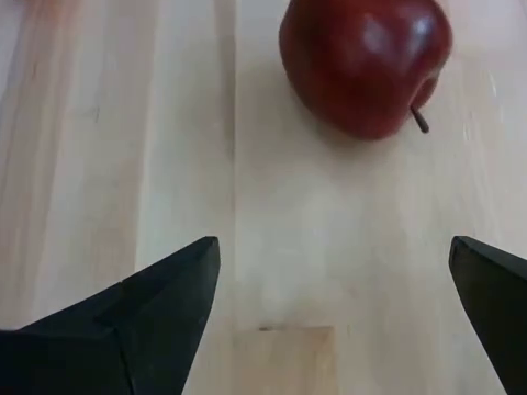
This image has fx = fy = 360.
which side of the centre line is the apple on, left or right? right
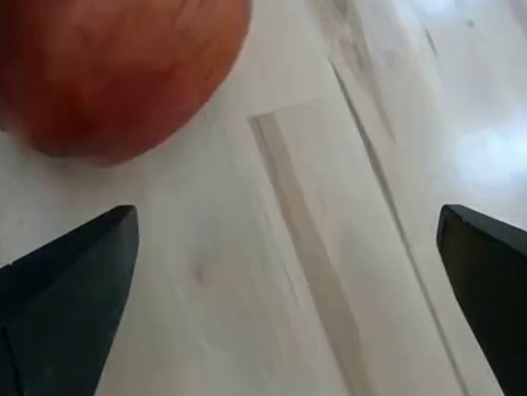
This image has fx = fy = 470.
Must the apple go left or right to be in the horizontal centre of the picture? right
